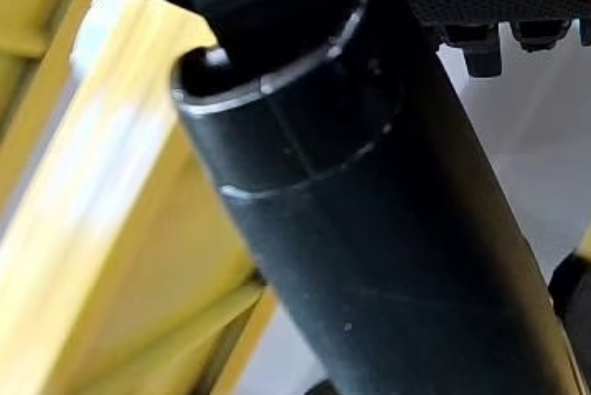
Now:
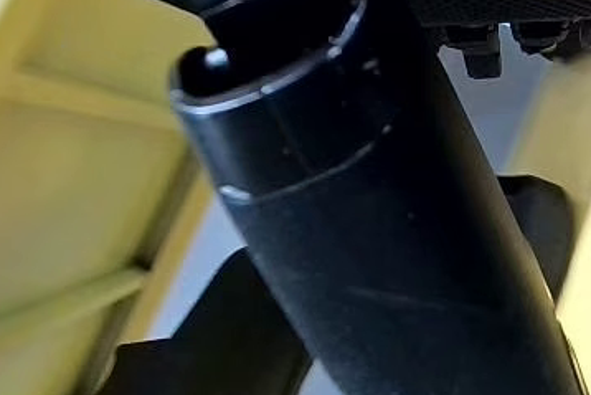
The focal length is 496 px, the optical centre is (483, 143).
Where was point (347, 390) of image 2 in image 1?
on the gripper
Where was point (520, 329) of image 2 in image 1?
on the gripper
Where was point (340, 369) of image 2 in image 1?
on the gripper
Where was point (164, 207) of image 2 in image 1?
hidden
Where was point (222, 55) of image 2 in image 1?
on the gripper
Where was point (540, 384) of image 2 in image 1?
on the gripper
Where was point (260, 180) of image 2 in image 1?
on the gripper
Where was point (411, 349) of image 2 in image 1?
on the gripper
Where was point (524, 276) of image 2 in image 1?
on the gripper
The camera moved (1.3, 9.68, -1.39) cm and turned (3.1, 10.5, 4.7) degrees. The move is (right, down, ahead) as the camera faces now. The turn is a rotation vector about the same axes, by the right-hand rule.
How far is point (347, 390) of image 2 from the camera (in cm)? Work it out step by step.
Match in image 1: it moves with the camera, so can't triangulate
Depth by eye: about 7.5 cm
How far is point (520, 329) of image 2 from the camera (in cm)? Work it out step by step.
Match in image 1: it moves with the camera, so can't triangulate
Depth by eye: about 7.5 cm
